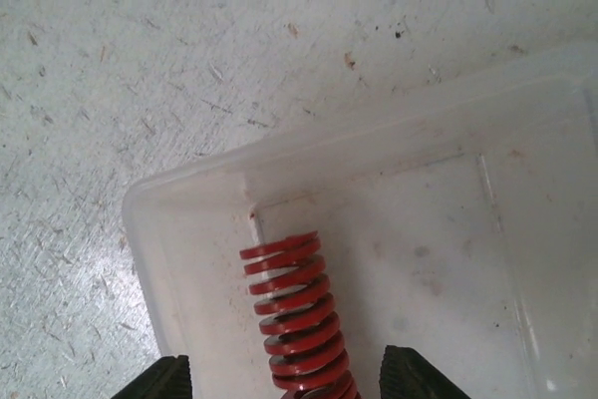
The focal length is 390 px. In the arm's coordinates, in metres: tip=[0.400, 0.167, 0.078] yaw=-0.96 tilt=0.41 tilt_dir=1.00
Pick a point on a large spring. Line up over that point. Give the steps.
Large spring: at (304, 348)
Where the gripper would land: (298, 324)
Offset right in the image ≈ 0.002 m
Offset up in the image ≈ -0.008 m
Image right, in the arm's axes = (cos(yaw), sin(yaw)) = (cos(-0.96), sin(-0.96)) = (0.574, -0.819)
Image up, in the arm's axes = (-sin(yaw), cos(yaw)) = (0.819, 0.574)
Move = offset right × image right + offset up × image up = 0.002 × (0.574, -0.819) + (-0.008) × (0.819, 0.574) = (-0.005, -0.006) m
Target = tip + move = (0.400, 0.167) + (-0.005, -0.006) = (0.395, 0.161) m
Length of the move = √((-0.005)² + (-0.006)²) = 0.008 m
Already lined up (within 0.02 m)? 0.008 < 0.02, so yes
